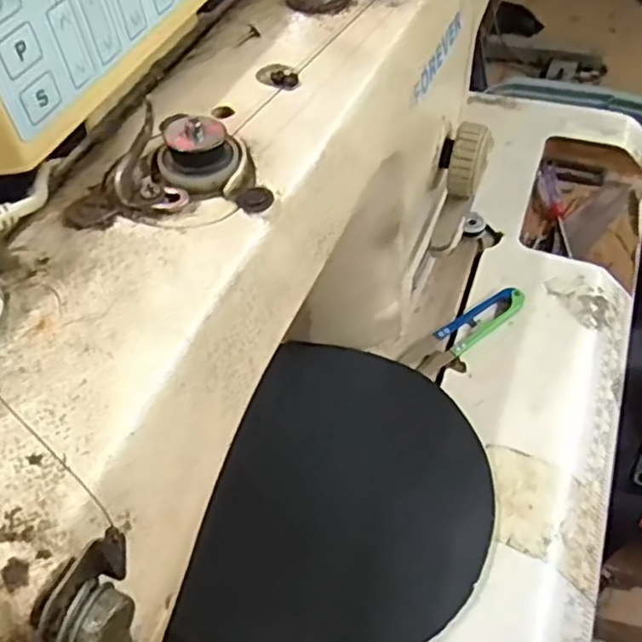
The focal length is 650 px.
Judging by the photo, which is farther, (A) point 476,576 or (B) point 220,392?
(A) point 476,576

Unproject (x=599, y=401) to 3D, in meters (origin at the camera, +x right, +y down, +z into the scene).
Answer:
(0.183, 0.053, 0.429)

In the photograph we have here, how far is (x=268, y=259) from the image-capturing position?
0.705 feet

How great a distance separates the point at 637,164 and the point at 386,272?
0.31 m

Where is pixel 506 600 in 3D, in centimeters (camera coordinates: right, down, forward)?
(9.7, 14.7, 34.3)

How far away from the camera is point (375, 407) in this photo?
1.344 ft

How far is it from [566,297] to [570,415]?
0.10m

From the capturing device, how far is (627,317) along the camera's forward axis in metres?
0.48

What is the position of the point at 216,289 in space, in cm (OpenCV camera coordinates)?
(-3.1, -1.0, 19.7)

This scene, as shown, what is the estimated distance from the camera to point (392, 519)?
36.3 centimetres

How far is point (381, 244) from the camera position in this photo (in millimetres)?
367

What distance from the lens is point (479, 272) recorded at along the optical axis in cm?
48.7

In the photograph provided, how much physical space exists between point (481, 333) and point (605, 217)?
0.614ft

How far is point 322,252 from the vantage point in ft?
0.81

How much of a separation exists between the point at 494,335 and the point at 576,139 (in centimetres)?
23.3

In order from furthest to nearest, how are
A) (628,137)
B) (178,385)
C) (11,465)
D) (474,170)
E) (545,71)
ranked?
(545,71), (628,137), (474,170), (178,385), (11,465)

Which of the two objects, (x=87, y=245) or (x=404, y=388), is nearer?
(x=87, y=245)

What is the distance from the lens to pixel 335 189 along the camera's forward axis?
0.825ft

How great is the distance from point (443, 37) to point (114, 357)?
256 millimetres

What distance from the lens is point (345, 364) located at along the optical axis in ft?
1.42

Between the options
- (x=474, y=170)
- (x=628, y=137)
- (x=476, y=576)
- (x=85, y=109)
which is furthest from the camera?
(x=628, y=137)

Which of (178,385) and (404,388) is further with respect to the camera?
(404,388)

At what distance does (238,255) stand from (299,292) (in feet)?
0.12
